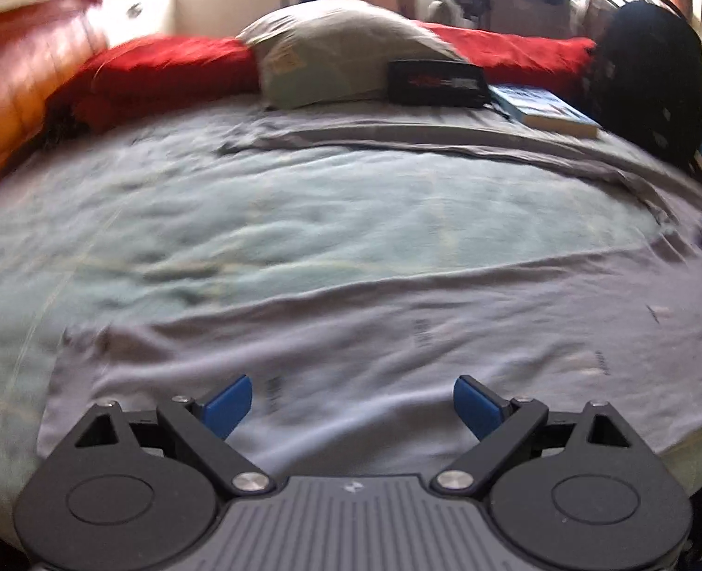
1. Has the grey garment @ (x=403, y=333) got more than 12 cm of space between it and the camera?
yep
2. The pale green bed sheet @ (x=310, y=226) is how far from the camera?
26.8 cm
3. Which of pixel (x=311, y=63) and pixel (x=433, y=452) is the camera farther from?
pixel (x=311, y=63)
4. Taking depth into account, what's the distance between the grey garment @ (x=403, y=333) and the pale green bed sheet @ (x=310, y=226)?
12.4 cm
5. Please tell me the depth of pixel (x=545, y=89) as seen from the camera.
70.0 cm
